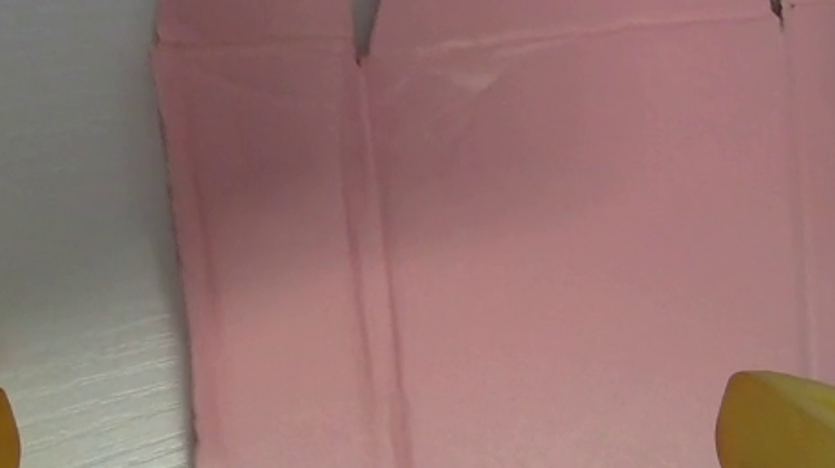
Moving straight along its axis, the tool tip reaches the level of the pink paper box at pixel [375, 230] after 0.051 metres.
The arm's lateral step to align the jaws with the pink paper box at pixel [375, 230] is 0.004 metres to the right.
